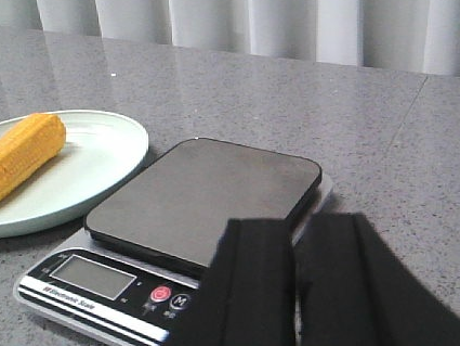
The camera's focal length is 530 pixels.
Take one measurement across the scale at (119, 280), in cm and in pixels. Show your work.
Physical span: about 20.0 cm
Edge pixels: (65, 326), (285, 155)
Span in pixels = sqrt((285 - 65)^2 + (326 - 155)^2) = 279 px
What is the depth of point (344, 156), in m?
0.514
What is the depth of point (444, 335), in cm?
6.8
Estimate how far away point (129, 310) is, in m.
0.317
